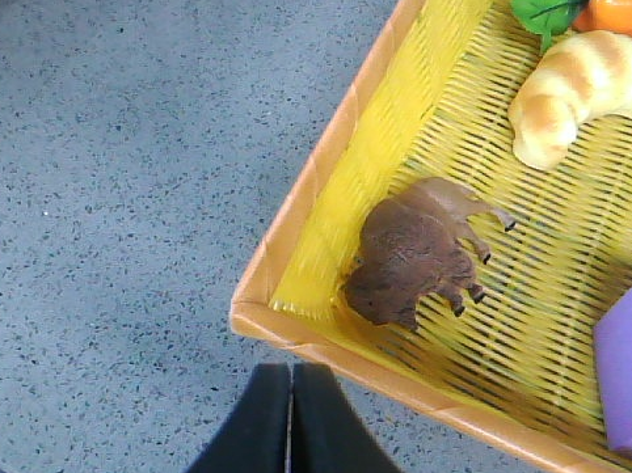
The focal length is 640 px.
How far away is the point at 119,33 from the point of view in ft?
1.253

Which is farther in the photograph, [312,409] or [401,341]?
[401,341]

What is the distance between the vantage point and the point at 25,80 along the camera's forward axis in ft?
1.185

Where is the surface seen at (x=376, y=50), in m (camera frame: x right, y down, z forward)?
(0.027, -0.084, 0.297)

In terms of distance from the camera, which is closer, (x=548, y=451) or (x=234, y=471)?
(x=234, y=471)

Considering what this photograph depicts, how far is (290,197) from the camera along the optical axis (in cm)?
25.8

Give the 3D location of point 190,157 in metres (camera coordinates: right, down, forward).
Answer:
(-0.068, -0.043, 0.351)

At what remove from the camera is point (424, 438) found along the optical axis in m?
0.295

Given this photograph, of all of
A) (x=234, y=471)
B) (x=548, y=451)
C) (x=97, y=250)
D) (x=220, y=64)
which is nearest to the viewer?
(x=234, y=471)

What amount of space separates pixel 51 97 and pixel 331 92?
6.20 inches

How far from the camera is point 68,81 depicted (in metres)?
0.364

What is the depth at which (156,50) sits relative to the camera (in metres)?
0.380

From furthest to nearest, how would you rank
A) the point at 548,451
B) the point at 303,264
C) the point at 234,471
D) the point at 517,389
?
the point at 517,389, the point at 303,264, the point at 548,451, the point at 234,471

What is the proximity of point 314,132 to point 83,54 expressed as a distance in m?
0.141

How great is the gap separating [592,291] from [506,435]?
0.442ft

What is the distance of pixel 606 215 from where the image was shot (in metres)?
0.350

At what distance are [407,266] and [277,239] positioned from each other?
69 millimetres

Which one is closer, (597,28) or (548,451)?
(548,451)

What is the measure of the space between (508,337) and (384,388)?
0.110m

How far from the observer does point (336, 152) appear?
27.4cm

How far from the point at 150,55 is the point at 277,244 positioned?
0.187 metres

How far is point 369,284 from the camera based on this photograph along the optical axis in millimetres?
291

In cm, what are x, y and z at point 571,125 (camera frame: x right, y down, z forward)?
(13.2, -5.8, 34.5)
